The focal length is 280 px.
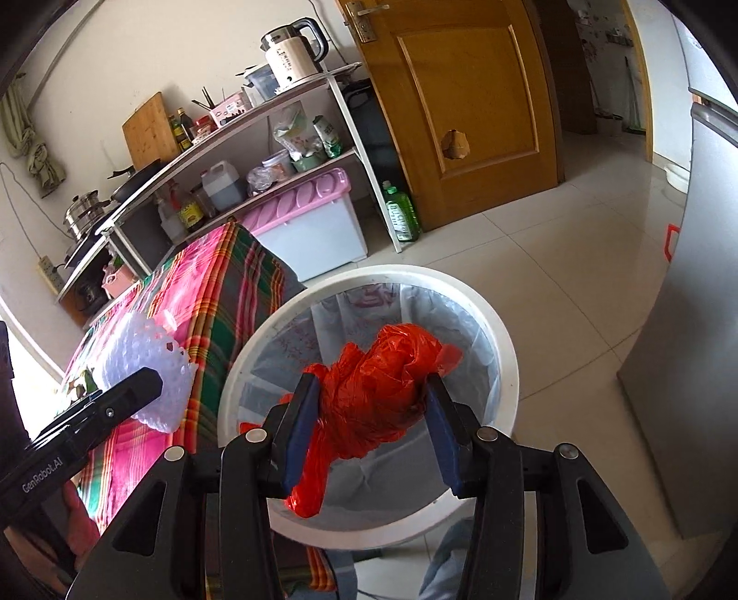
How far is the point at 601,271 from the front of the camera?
695 millimetres

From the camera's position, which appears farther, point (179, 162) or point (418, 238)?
point (418, 238)

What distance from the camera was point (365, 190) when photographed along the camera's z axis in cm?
130.9

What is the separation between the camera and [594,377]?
1.665ft

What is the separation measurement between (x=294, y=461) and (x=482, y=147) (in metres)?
1.19

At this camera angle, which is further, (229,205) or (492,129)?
(229,205)

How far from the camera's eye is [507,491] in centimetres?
5.2

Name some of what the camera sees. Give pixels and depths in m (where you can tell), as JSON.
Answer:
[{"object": "crumpled red plastic bag", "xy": [383, 383], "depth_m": 0.109}, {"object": "green bottle", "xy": [401, 213], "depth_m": 1.023}, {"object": "grey refrigerator", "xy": [692, 286]}, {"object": "pink-lidded storage box", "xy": [314, 222], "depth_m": 0.984}, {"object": "wooden door", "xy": [461, 102], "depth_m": 0.791}]

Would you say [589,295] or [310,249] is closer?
[589,295]

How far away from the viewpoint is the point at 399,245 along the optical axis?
108.0 cm

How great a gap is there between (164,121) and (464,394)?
4.962ft

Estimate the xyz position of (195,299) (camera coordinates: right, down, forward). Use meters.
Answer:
(-0.202, -0.013, 0.291)

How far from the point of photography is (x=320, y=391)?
0.12 meters

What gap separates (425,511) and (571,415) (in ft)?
1.87

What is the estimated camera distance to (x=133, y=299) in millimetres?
449

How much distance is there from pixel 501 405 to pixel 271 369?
21.7 cm

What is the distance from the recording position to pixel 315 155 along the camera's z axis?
3.382 feet

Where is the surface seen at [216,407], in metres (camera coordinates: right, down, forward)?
(-0.131, 0.083, 0.211)
